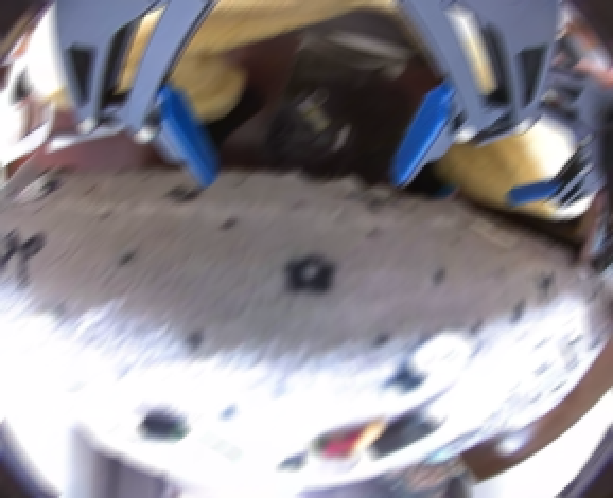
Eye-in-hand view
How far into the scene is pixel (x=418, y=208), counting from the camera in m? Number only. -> 0.261
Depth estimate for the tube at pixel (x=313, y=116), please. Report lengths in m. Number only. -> 0.461
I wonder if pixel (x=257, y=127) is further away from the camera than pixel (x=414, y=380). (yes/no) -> yes
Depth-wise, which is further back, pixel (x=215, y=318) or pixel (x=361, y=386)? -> pixel (x=361, y=386)
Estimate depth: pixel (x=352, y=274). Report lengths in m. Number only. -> 0.143
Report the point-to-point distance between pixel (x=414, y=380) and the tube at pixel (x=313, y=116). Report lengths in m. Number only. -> 0.504
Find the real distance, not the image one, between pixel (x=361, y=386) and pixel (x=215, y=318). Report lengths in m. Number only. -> 0.109
